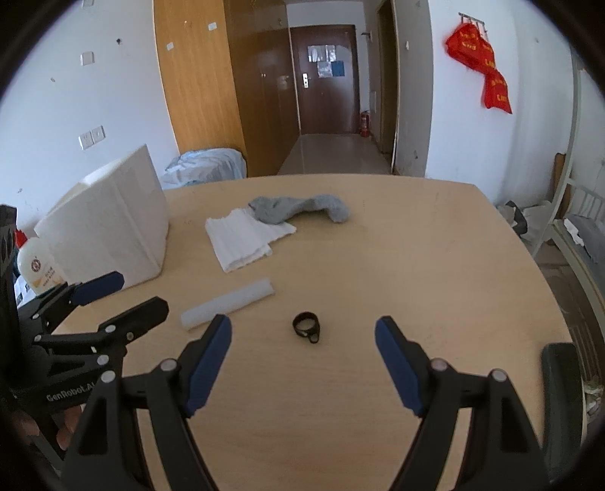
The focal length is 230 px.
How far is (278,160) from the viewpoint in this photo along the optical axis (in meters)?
2.32

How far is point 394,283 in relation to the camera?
242mm

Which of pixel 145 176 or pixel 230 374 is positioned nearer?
pixel 230 374

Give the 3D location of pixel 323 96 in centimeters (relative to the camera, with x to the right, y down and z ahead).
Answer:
(32.2, -259.1, 307.9)

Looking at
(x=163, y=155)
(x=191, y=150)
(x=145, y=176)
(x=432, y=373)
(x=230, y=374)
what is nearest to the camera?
(x=432, y=373)

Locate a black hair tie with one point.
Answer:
(307, 327)

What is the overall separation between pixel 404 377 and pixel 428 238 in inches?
10.61

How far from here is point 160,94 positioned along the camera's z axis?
1.14 metres

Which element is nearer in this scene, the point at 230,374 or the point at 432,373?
the point at 432,373

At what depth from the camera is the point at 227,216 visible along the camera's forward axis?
1.197 ft

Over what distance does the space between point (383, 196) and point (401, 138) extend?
183.3 cm

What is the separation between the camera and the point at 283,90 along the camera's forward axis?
7.740 feet

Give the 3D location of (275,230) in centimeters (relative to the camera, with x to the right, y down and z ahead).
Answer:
(-3.9, -3.8, 32.4)

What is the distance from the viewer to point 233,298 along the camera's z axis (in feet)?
0.78

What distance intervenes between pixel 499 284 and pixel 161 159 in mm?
1855

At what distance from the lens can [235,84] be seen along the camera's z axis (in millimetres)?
1186

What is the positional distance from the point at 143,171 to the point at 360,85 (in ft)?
12.57

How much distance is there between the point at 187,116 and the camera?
4.345 ft
